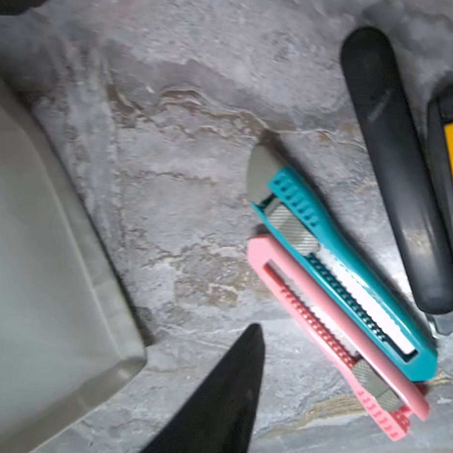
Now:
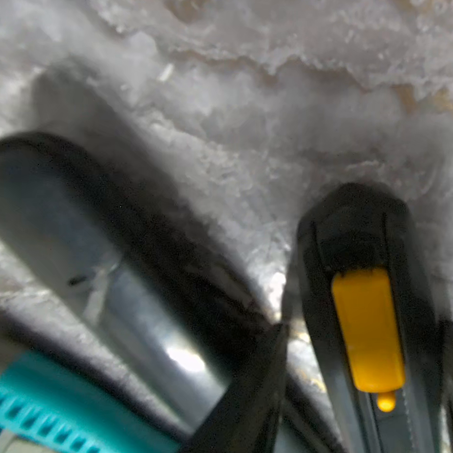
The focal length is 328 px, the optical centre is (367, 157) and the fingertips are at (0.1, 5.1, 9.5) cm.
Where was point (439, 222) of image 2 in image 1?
out of view
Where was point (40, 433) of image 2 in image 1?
[292, 204]
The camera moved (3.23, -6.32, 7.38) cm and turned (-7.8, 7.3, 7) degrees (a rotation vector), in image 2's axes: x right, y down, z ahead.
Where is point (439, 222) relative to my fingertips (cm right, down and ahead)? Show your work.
Match in image 1: out of view, so can't triangulate
Depth by eye: about 7.7 cm
Right of the camera = (x - centre x) * depth / focal length = (439 - 367) * 7.7 / 328 = 1.7 cm
Down from the camera = (y - centre y) * depth / focal length = (222 - 157) * 7.7 / 328 = 1.5 cm
From the fingertips = (right, down, depth) - fingertips = (1.7, 1.5, 7.7) - (0.1, 5.1, 9.5) = (1.6, -3.6, -1.8) cm
Between the fingers? no
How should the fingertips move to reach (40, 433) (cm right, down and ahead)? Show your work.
Match in image 1: (292, 204)
Lens distortion: small
Without the rotation = (292, 204) rotated by (7.8, -7.3, -7) degrees = (252, 172)
Disparity in y = 172 - 433 = -261 px
Pixels from centre = 172 - 157 = 15 px
Depth = (focal length * move down - pixels from centre * move ahead) / disparity = (328 * (-6.32) - 15 * 7.38) / (-261) = (-2072.96 - 110.7) / (-261) = -2183.66 / (-261) = 8.4 cm
Right of the camera: about -8.3 cm
Down from the camera: about 6.6 cm
From the fingertips = (right, down, depth) - fingertips = (-8.3, 6.6, 8.4) - (0.1, 5.1, 9.5) = (-8.4, 1.5, -1.1) cm
Between the fingers? no
